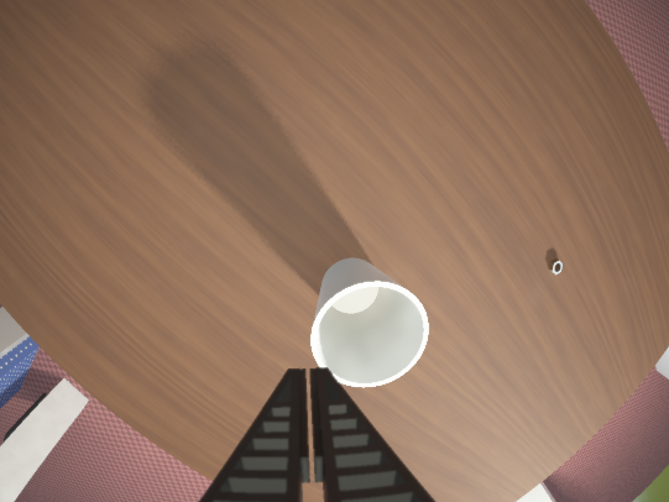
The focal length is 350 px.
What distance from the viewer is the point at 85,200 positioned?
0.248m

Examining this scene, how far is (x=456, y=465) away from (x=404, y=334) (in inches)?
10.42

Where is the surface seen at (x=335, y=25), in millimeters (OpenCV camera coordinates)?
(4, -176, 236)

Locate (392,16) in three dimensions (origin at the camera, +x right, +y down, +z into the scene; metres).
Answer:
(0.050, -0.187, 0.237)

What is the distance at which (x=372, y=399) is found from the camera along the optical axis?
318 millimetres

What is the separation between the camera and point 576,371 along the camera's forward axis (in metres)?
0.342

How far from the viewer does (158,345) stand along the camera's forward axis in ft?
0.938

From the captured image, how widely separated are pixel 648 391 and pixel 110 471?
3.372m

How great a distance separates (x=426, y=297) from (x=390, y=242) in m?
0.060

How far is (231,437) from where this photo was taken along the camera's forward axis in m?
0.317

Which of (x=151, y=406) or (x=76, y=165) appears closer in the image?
(x=76, y=165)

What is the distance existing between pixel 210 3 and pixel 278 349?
300mm

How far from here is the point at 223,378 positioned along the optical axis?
0.299m

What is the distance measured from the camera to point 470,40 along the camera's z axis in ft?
0.806

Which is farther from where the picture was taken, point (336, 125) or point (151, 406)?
point (151, 406)

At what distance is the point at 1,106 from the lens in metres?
0.213
